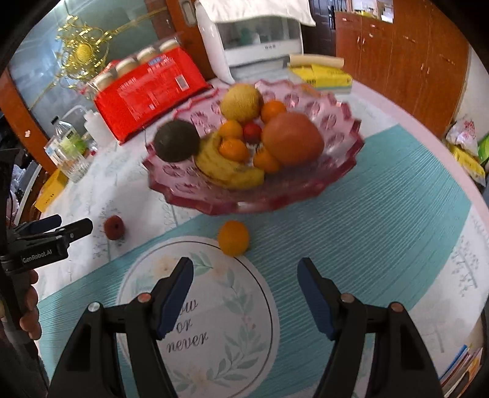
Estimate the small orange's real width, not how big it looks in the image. 32 mm.
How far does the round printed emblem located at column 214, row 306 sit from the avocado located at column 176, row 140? 183 mm.
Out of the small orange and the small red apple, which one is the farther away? The small red apple.
